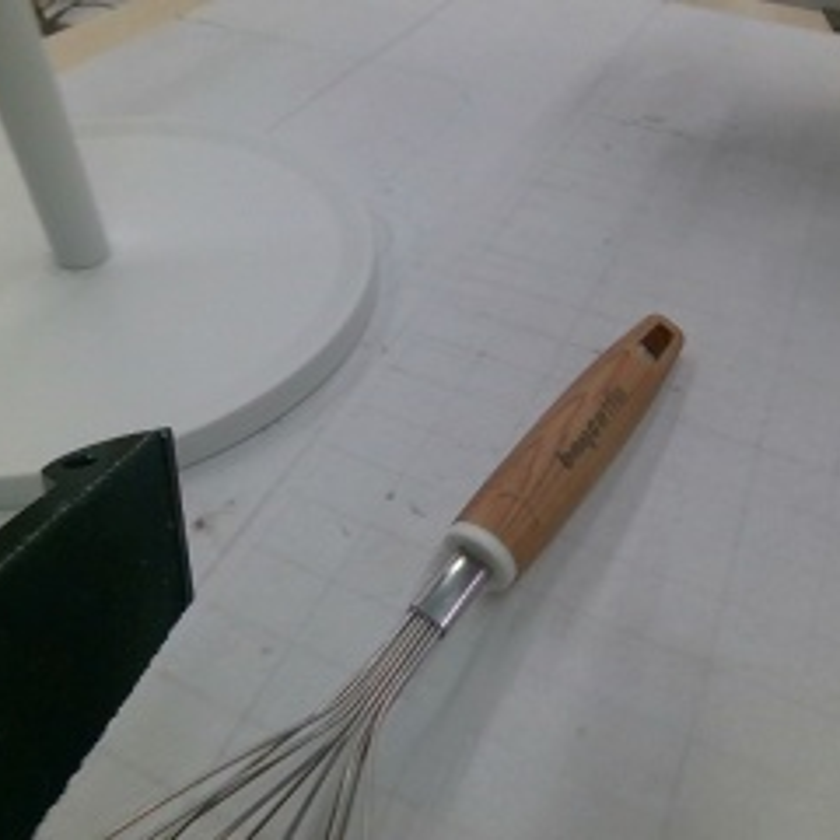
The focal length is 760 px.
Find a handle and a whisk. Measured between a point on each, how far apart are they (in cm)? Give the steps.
Handle: at (519, 505), depth ≈ 18.7 cm
Whisk: at (278, 792), depth ≈ 15.8 cm
Gap across the image ≈ 7.8 cm
Depth gap = 18.7 - 15.8 = 2.9 cm
Straight-line distance = √(gap across the image² + depth gap²) = √(7.8² + 2.9²) = 8.3 cm
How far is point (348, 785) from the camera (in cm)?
16.0
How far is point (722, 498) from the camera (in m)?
0.22
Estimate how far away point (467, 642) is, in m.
0.18
